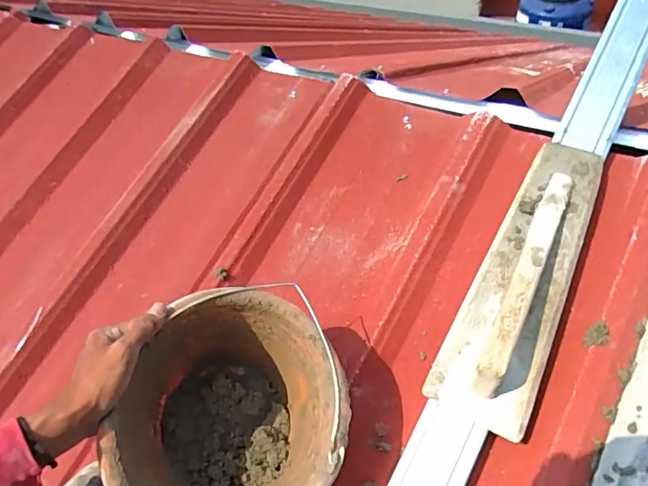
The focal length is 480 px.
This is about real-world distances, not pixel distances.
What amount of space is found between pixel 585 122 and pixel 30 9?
1.447 m

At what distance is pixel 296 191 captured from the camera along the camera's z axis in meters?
0.795

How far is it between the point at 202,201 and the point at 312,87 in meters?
0.303

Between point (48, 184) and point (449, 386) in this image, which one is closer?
point (449, 386)

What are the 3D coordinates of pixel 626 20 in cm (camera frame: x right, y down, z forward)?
(47.1, -34.6, 74.7)

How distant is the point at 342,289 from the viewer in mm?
716

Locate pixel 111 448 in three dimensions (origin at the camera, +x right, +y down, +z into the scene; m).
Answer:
(-0.204, 0.197, 0.461)

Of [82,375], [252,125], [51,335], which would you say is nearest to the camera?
[82,375]

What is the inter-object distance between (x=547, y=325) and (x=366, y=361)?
23.0 cm

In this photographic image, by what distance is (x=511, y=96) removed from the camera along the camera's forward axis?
836 millimetres

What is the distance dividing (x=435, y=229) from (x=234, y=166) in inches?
15.59

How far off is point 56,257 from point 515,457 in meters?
0.816

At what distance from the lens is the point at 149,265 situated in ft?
2.701

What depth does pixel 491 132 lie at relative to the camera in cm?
73.9

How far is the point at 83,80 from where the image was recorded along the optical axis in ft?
3.667

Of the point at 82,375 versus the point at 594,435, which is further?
the point at 594,435

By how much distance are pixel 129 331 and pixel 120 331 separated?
1.4 centimetres

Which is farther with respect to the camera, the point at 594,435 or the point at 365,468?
the point at 365,468

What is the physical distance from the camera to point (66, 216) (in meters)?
0.934

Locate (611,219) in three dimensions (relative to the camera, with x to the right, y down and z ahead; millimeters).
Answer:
(386, -32, 645)

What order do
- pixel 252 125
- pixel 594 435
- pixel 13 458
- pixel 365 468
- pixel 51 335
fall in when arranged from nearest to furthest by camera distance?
pixel 13 458 → pixel 594 435 → pixel 365 468 → pixel 51 335 → pixel 252 125

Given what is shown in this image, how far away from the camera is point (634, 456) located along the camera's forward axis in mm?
493

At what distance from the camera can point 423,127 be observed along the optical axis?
806 millimetres
